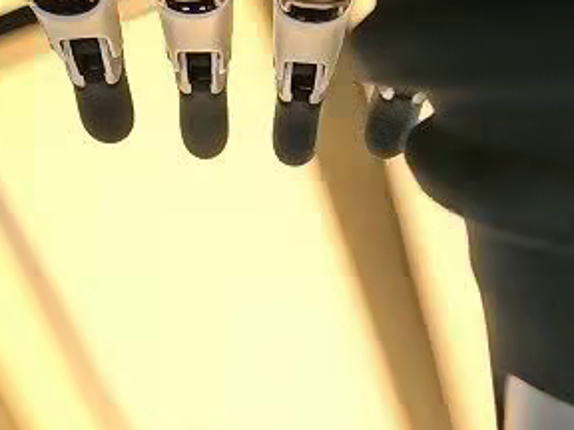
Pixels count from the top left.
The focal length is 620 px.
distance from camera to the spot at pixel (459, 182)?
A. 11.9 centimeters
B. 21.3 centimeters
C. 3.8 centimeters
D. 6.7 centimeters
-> D
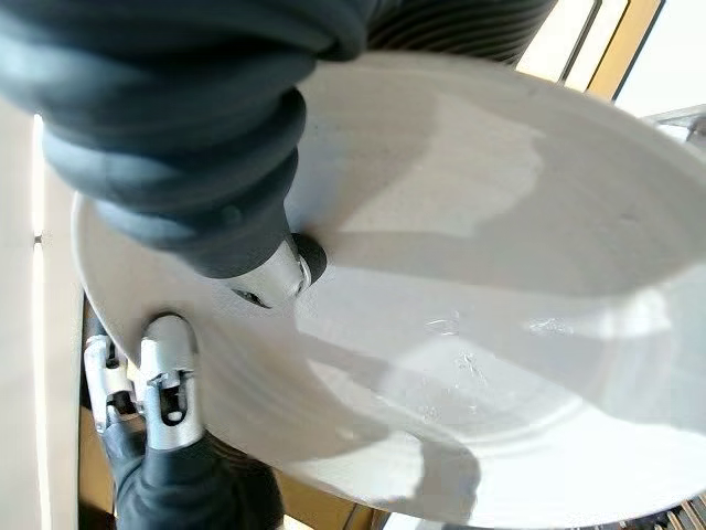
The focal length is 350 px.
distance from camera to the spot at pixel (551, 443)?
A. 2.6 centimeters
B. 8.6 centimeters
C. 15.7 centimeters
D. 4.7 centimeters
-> C
